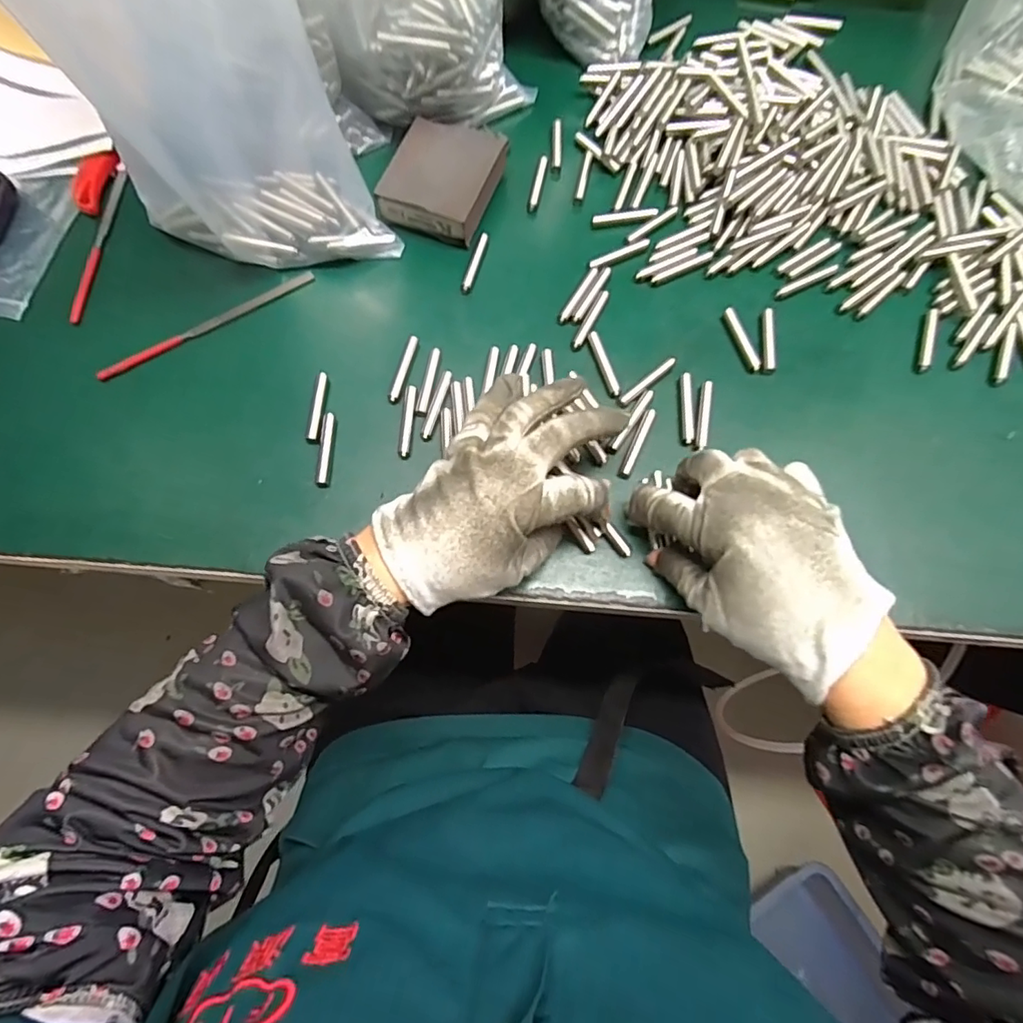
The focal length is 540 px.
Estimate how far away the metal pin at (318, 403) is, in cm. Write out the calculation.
Edges: (324, 372), (311, 442)
True size ≈ 4.6 cm
Size in the image = √((324 − 311)² + (442 − 372)²) = 71 px
Distance = focal length × true size / size in the image = 540 × 4.6 / 71 = 35.0 cm
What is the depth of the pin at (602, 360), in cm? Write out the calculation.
Edges: (590, 332), (617, 397)
True size ≈ 4.7 cm
Size in the image = √((617 − 590)² + (397 − 332)²) = 70 px
Distance = focal length × true size / size in the image = 540 × 4.7 / 70 = 36.3 cm
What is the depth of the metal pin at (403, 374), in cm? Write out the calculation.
Edges: (415, 336), (391, 403)
True size ≈ 4.7 cm
Size in the image = √((415 − 391)² + (403 − 336)²) = 71 px
Distance = focal length × true size / size in the image = 540 × 4.7 / 71 = 35.7 cm
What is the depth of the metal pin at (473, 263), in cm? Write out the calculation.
Edges: (487, 232), (463, 293)
True size ≈ 4.7 cm
Size in the image = √((487 − 463)² + (293 − 232)²) = 66 px
Distance = focal length × true size / size in the image = 540 × 4.7 / 66 = 38.5 cm
